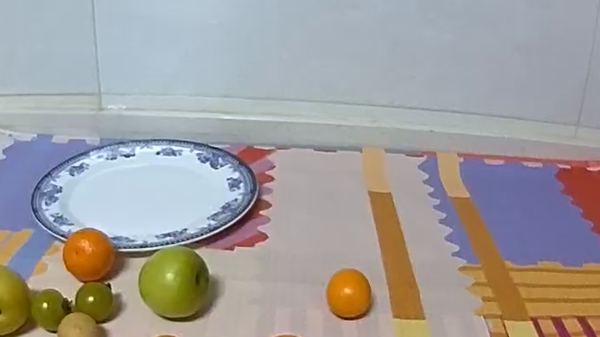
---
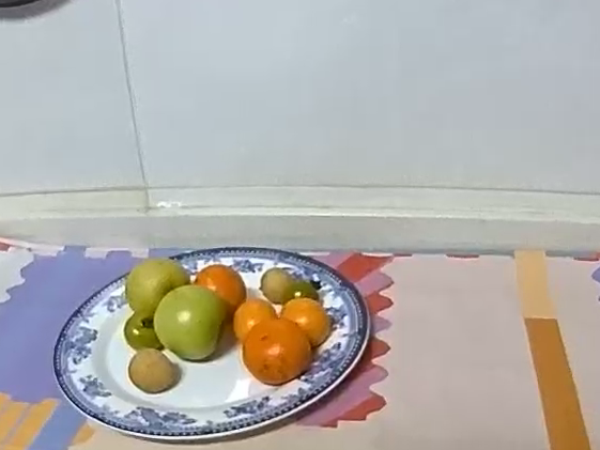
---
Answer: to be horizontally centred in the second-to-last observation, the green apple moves right.
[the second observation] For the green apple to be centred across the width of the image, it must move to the right.
